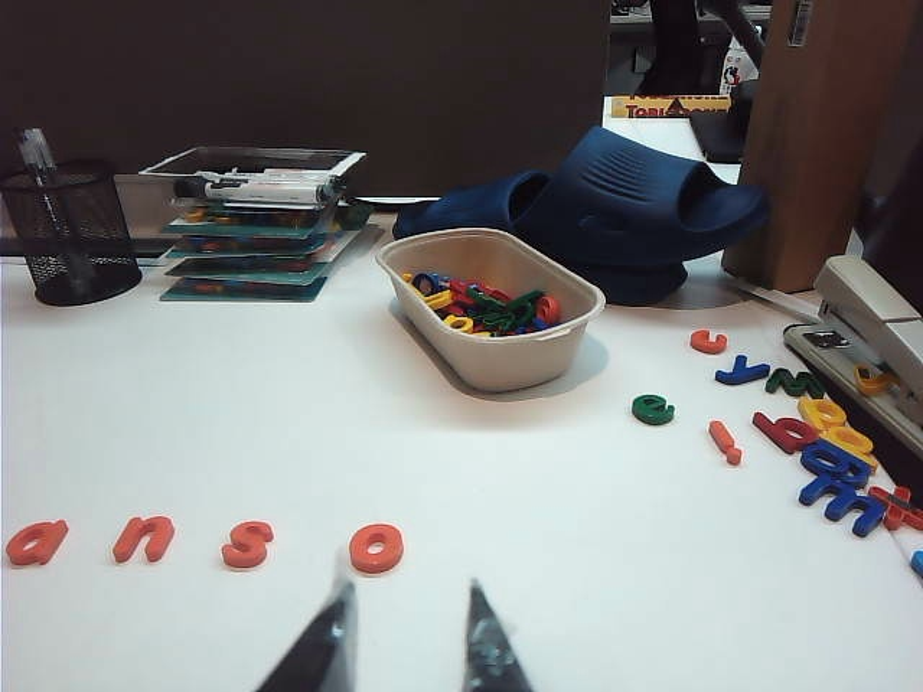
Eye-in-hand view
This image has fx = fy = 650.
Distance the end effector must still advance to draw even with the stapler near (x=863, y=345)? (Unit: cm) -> Around 28.2 cm
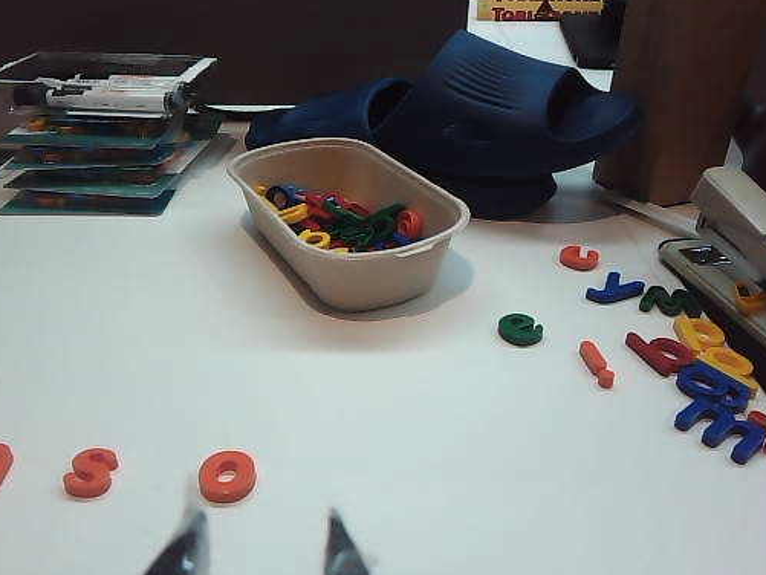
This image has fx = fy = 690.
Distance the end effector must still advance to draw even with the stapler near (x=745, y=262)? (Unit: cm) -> Around 28.3 cm
